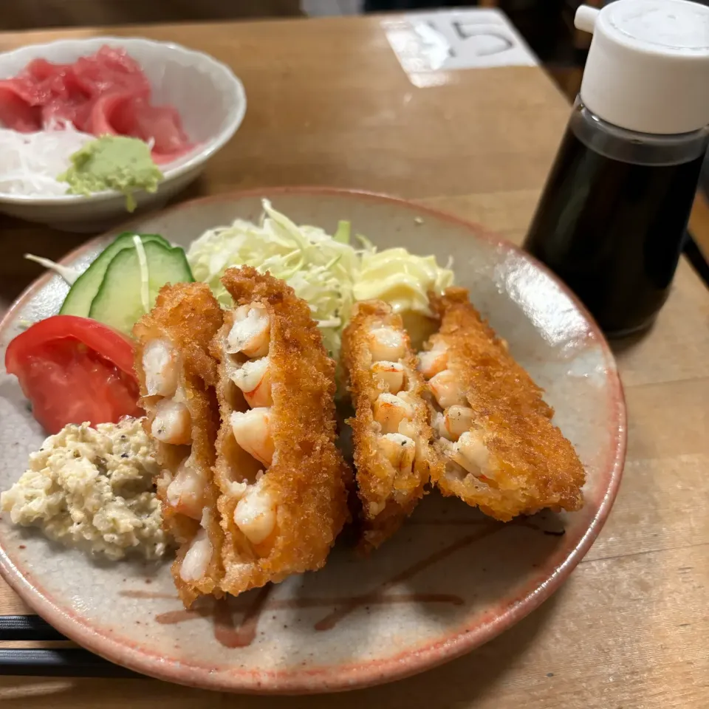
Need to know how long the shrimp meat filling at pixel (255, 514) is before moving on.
0.6 inches.
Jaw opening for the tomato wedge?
1.5 inches.
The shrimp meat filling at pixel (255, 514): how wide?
0.4 inches.
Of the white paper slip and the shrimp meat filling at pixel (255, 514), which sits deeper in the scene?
The white paper slip.
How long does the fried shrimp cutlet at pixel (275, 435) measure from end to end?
3.3 inches.
